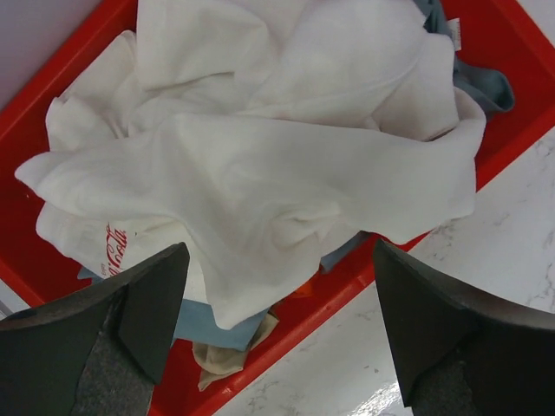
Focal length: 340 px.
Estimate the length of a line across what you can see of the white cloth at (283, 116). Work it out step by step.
Real size: about 25.8 cm
Opposite edges: (77, 216), (448, 38)
Apparent size = sqrt((448 - 77)^2 + (216 - 38)^2) = 411 px
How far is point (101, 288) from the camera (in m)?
0.095
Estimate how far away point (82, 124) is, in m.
0.249
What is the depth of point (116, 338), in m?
0.086
